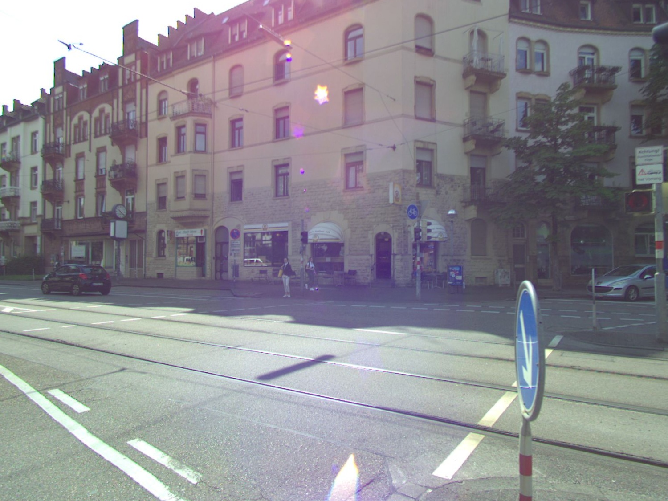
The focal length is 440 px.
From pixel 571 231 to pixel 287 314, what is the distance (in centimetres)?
2148

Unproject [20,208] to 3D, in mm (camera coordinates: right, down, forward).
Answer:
(-32565, -4256, 44196)

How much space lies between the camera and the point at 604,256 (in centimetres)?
2720

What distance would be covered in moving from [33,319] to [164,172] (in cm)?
2376

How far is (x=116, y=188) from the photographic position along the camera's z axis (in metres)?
35.1

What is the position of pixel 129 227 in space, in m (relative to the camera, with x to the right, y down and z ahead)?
(-16.35, -1.80, 34.59)

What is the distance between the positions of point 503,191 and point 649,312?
13.1 metres

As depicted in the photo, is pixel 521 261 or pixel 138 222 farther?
pixel 138 222

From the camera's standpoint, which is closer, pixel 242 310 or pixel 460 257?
pixel 242 310

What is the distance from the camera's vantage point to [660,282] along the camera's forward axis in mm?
18259

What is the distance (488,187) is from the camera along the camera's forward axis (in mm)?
24239

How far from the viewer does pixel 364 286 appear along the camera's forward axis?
23326 mm

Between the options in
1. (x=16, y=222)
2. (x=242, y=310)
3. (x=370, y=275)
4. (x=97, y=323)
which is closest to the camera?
(x=97, y=323)

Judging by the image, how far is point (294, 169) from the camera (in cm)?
2626

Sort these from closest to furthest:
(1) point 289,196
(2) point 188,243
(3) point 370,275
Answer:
(3) point 370,275, (1) point 289,196, (2) point 188,243

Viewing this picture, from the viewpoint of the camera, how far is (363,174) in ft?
80.8

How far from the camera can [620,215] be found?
2753cm

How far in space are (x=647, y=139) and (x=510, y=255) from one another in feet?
31.5

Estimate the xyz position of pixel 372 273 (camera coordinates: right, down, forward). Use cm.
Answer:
(200, 114, 2335)

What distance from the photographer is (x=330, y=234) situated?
78.3 ft

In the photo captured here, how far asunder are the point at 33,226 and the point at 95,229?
10.9 m

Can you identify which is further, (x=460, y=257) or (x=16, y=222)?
(x=16, y=222)

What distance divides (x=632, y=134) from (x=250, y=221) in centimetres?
2369
